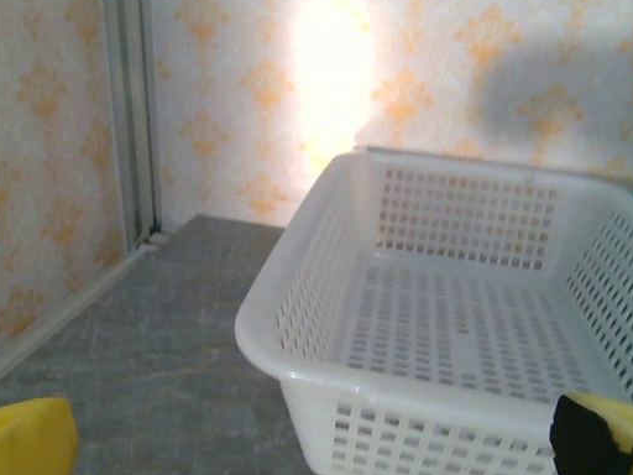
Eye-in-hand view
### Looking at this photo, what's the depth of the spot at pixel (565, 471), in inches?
4in.

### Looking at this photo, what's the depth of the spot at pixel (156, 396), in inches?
12in.

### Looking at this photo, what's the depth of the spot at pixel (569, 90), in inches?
18in.

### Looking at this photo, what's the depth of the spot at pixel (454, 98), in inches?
19in.

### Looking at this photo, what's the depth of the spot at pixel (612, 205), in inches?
17in.

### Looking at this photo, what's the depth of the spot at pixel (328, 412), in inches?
8in.

